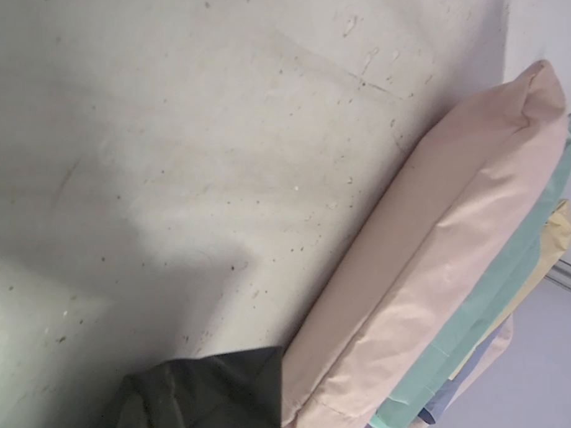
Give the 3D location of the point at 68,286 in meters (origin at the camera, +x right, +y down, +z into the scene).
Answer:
(-0.051, 0.017, 0.092)

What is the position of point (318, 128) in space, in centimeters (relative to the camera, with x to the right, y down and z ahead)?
(0.9, -2.6, 14.3)

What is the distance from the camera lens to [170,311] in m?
0.13

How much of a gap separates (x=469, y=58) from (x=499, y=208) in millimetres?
65

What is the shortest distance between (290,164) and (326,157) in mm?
20

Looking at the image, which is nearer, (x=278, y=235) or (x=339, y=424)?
(x=278, y=235)

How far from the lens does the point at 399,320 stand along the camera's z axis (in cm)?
19.1

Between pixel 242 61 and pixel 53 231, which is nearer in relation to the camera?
pixel 53 231

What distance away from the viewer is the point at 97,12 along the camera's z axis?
0.218 ft

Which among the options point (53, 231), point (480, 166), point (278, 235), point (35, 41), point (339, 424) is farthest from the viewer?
point (339, 424)

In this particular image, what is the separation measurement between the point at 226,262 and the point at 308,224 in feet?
0.14

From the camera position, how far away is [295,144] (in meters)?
0.14

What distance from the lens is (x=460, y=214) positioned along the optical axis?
0.598ft

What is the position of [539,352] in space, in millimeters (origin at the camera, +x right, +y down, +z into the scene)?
(394, 210, 876)

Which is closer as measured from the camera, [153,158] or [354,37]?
[153,158]

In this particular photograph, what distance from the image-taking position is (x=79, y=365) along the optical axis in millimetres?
108

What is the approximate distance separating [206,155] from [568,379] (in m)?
0.91

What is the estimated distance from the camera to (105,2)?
0.07 meters

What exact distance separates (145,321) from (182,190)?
4.2 centimetres

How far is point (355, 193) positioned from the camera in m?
0.19

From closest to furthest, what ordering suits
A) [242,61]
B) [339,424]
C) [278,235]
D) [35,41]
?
[35,41]
[242,61]
[278,235]
[339,424]

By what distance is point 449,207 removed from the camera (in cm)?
18.3

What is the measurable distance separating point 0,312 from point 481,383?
0.91 metres
